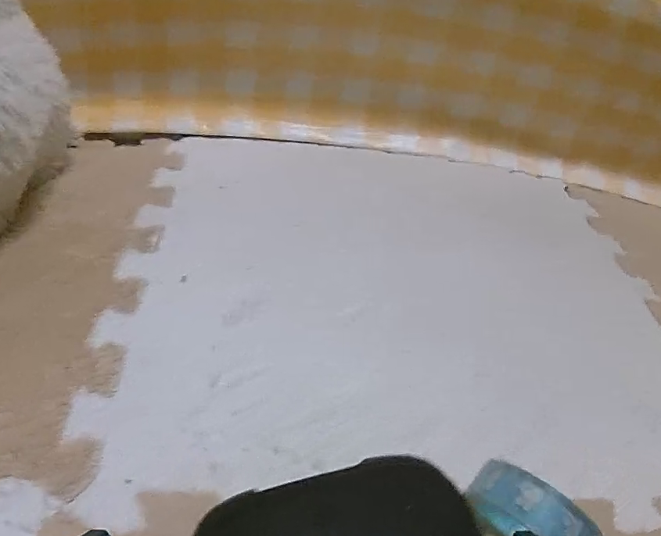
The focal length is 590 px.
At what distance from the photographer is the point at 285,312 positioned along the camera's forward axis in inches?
9.74

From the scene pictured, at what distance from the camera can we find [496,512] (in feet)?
0.494

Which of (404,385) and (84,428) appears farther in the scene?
(404,385)

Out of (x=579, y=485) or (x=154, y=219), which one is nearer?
(x=579, y=485)

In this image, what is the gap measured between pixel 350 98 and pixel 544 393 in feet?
0.832

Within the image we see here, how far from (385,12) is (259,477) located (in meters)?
0.295

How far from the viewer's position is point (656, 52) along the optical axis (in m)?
0.349

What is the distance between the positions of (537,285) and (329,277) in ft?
0.370

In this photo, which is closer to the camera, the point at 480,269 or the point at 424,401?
the point at 424,401

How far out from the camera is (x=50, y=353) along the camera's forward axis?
0.683 feet

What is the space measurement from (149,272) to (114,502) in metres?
0.123

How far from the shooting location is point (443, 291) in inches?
10.97

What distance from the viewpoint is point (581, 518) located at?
0.143m

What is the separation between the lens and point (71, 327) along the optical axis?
22.2 centimetres

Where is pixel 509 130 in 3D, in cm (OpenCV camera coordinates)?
(13.2, -10.7, 41.6)

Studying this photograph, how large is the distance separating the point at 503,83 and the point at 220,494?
0.334 meters

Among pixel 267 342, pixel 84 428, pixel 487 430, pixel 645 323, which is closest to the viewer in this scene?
pixel 84 428

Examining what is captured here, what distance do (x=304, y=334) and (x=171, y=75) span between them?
9.47 inches

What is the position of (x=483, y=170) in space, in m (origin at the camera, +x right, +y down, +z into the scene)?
(0.111, -0.075, 0.417)

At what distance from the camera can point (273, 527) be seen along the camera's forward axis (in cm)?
13.0

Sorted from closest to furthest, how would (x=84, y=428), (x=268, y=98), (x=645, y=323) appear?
(x=84, y=428)
(x=645, y=323)
(x=268, y=98)

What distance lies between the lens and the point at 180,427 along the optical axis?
18.8cm

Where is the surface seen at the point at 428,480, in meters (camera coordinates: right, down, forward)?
(0.027, 0.056, 0.148)
